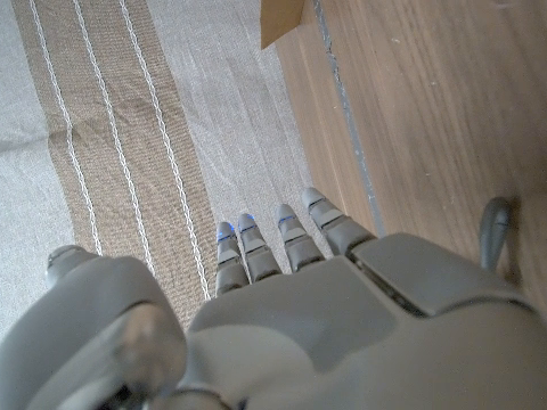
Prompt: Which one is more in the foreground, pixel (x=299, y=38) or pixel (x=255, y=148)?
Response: It's pixel (x=299, y=38).

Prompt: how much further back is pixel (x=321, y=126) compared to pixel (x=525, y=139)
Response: Just about 26.4 centimeters.

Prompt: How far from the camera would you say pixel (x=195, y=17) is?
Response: About 55.3 centimeters.

